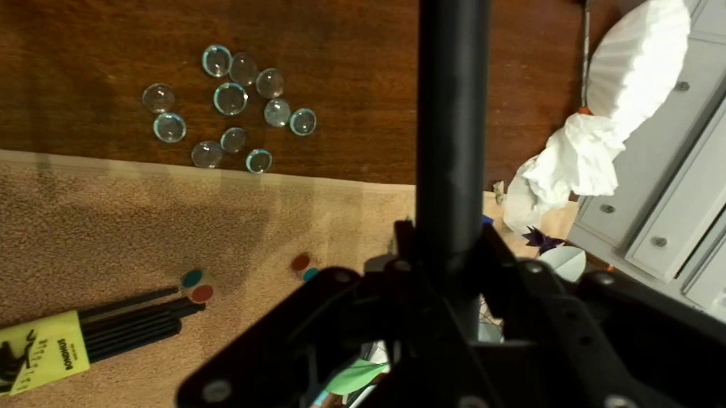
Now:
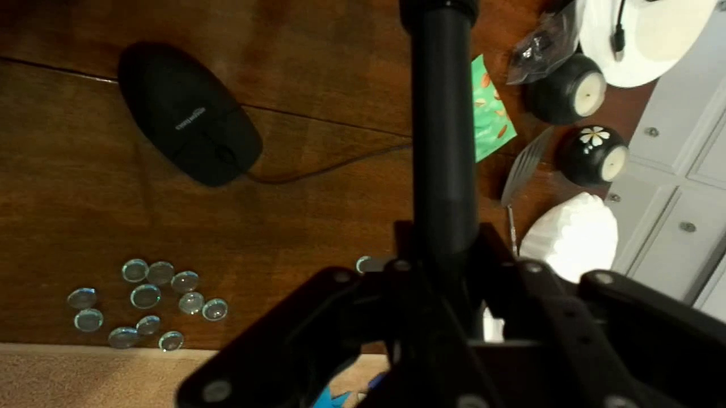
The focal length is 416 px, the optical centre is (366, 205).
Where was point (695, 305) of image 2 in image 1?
[688, 159]
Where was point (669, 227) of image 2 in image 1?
hidden
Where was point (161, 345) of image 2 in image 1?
[249, 166]
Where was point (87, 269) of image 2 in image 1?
[160, 57]
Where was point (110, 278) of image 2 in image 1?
[187, 72]
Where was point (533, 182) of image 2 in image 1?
out of view
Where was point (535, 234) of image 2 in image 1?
[611, 43]
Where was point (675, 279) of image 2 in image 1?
[669, 137]
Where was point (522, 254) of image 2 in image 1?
[593, 68]
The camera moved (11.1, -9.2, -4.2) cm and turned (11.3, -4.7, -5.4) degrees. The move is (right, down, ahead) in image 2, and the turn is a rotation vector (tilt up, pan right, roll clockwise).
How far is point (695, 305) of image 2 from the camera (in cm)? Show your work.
In image 1: (688, 159)
Lens distortion: small
Corrected for the turn = (688, 159) rotated by (-11.3, 4.7, 5.4) degrees = (747, 276)
Parallax in x = 747 - 695 = 52 px
Pixels from centre = 747 - 366 = 381 px
Depth = (focal length * move right - pixels from centre * move ahead) / parallax = (416 * 11.1 - 381 * (-4.2)) / 52 = (4617.6 - (-1600.2)) / 52 = 6217.8 / 52 = 119.6 cm
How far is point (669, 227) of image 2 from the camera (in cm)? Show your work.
In image 1: hidden, so can't triangulate
Estimated depth: about 132.8 cm
